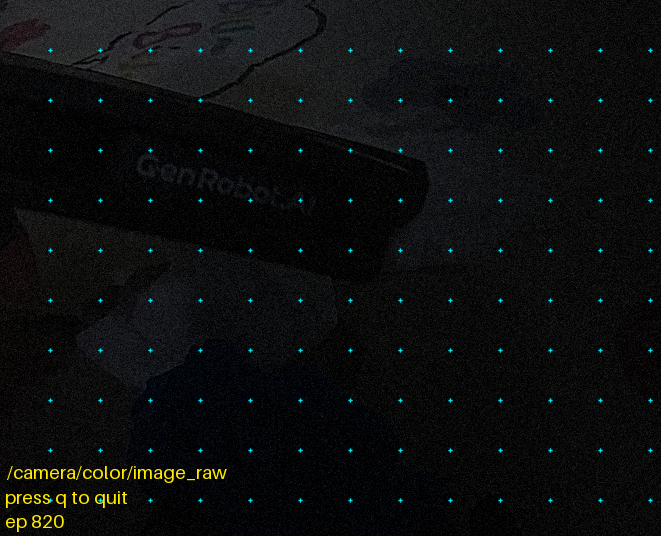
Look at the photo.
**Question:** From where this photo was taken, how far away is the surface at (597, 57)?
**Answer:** 12.1 inches

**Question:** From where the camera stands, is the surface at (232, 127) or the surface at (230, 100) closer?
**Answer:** The surface at (232, 127)

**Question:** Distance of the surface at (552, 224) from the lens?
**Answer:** 8.0 inches

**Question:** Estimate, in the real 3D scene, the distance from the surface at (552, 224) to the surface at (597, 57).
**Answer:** 6.3 inches

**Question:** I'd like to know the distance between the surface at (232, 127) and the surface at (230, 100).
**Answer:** 8.7 inches

